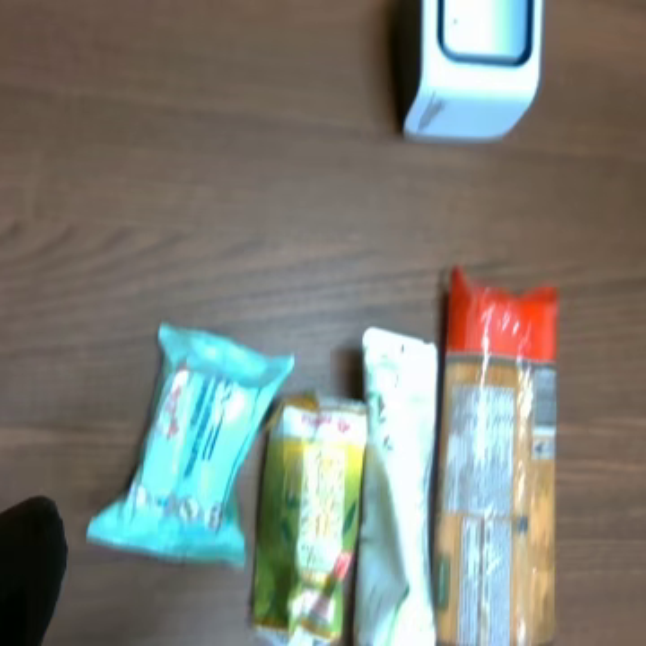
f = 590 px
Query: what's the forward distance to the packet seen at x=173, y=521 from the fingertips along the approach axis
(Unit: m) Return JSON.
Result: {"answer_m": 0.170}
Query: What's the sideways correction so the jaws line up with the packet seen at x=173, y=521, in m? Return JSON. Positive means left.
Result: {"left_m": 0.104}
